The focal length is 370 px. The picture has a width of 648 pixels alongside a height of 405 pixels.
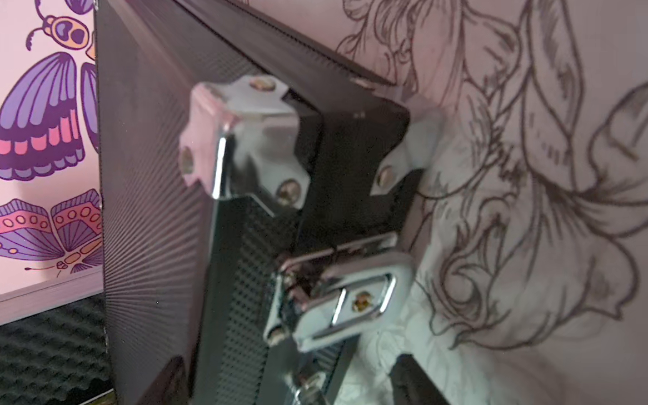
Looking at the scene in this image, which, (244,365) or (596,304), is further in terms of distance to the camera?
(244,365)

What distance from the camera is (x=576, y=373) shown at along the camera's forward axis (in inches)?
3.40

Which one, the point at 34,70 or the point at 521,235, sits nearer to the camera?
the point at 521,235

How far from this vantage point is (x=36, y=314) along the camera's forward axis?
1.168ft

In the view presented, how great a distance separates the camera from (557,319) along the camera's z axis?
0.287 feet

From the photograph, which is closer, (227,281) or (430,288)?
(227,281)

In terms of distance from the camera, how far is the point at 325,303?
0.09 m

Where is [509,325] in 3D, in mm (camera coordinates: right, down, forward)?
(43, 27, 96)

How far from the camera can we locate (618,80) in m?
0.07

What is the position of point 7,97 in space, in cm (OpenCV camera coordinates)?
(-31.6, -9.7, 33.6)

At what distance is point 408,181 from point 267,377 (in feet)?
0.22

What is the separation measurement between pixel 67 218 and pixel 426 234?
1.723ft

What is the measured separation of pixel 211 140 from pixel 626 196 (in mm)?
77

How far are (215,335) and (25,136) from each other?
42.0cm

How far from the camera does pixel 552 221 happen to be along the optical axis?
0.279ft

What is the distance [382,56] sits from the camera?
11.5cm

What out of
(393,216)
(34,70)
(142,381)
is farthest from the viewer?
(34,70)

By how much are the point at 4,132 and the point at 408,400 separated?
459mm

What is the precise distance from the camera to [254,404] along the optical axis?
0.380 ft

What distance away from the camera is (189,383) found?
99 mm

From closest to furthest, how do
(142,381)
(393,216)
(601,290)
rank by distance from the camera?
1. (601,290)
2. (393,216)
3. (142,381)

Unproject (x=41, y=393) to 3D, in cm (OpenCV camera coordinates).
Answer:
(-33.4, 20.9, 43.1)
